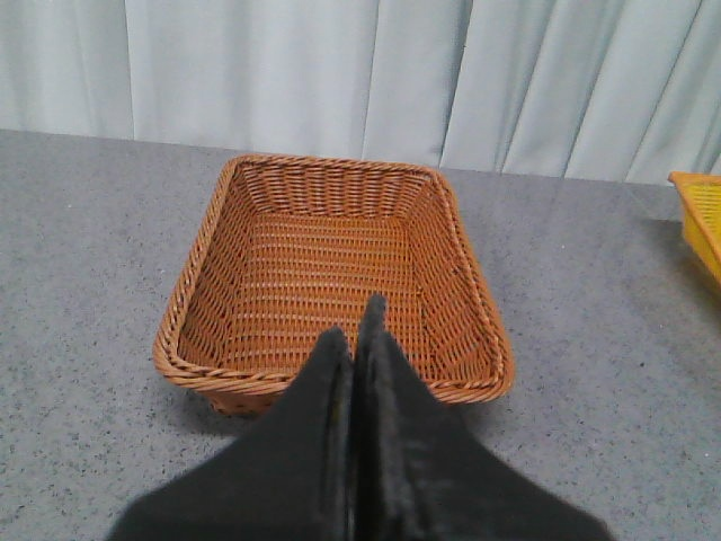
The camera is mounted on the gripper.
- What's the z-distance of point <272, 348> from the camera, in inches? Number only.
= 17.6
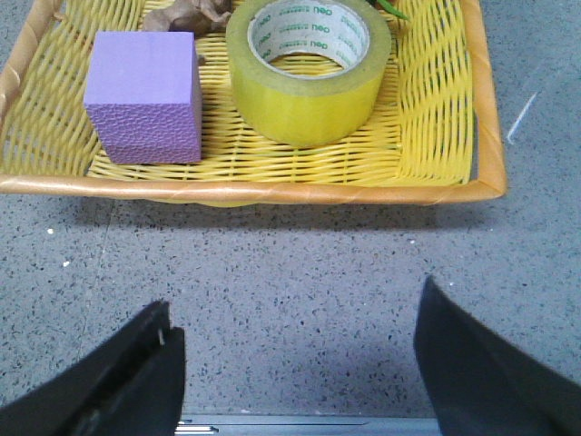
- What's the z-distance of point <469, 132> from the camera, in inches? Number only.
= 10.4
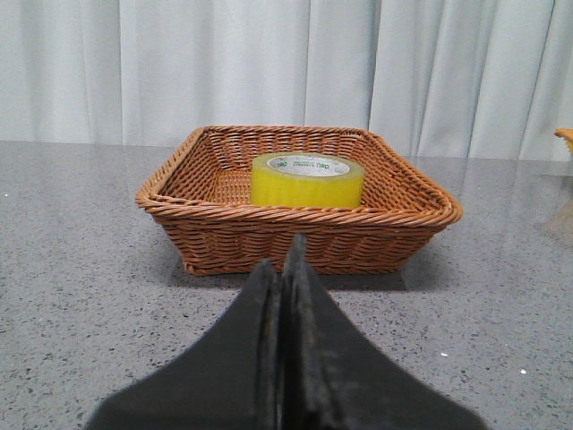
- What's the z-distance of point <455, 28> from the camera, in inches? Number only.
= 29.0
